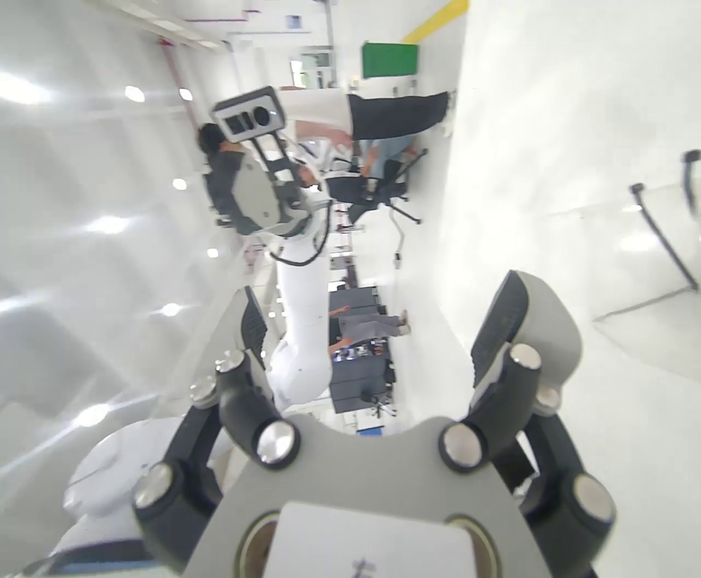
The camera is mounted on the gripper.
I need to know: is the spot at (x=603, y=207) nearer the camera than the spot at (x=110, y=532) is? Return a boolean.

true

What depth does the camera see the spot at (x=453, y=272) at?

0.424 m

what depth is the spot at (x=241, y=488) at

0.054 m

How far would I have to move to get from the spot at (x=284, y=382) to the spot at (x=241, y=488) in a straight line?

0.453 m

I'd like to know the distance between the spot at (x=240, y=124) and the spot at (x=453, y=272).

0.361 m

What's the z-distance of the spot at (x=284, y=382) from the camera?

0.454 m

